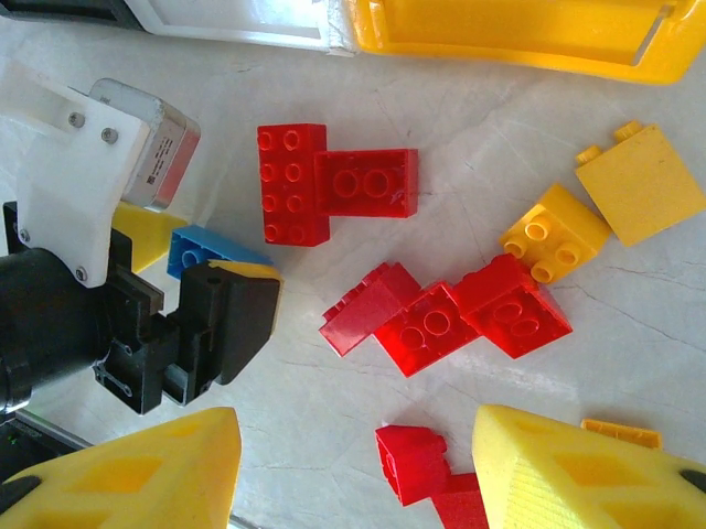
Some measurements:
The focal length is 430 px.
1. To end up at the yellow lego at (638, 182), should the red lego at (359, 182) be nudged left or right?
right
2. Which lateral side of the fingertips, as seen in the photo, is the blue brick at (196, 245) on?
left
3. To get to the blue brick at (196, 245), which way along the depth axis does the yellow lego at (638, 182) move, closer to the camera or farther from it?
farther
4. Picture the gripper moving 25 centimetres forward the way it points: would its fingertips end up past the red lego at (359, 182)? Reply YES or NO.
YES
